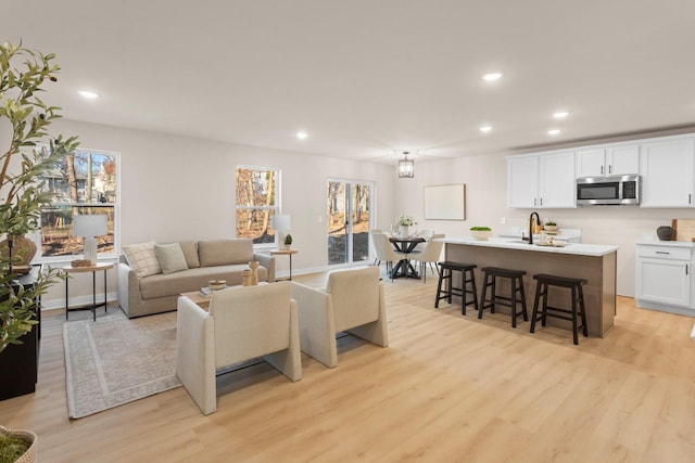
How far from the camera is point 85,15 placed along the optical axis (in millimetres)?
2285

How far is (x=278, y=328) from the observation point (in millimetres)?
2781

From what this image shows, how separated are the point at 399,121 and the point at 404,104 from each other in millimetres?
756

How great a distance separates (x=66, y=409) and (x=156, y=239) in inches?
132

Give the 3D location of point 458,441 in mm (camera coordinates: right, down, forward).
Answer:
(659, 1248, 2139)

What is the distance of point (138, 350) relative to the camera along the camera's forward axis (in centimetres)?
344

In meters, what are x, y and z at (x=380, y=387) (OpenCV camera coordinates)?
(0.25, 1.20, 2.77)

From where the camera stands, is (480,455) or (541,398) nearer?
(480,455)

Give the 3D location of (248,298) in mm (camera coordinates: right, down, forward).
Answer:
(-709, 480, 2576)

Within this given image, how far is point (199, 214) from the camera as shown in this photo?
5938mm

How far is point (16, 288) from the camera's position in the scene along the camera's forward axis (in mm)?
2703

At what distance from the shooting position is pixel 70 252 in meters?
4.98

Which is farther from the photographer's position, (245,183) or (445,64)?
(245,183)

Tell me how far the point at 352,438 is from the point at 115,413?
1616mm

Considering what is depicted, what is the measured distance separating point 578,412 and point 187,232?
5.48 metres

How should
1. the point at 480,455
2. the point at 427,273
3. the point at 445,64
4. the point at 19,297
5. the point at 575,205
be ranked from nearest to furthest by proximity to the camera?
1. the point at 19,297
2. the point at 480,455
3. the point at 445,64
4. the point at 575,205
5. the point at 427,273

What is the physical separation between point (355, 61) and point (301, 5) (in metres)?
0.83

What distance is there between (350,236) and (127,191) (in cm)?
457

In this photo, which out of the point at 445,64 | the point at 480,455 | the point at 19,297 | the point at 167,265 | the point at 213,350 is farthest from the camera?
the point at 167,265

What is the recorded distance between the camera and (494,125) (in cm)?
498

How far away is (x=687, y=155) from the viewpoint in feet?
15.6

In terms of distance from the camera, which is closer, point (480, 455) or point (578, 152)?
point (480, 455)

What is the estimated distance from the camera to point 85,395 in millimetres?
2650
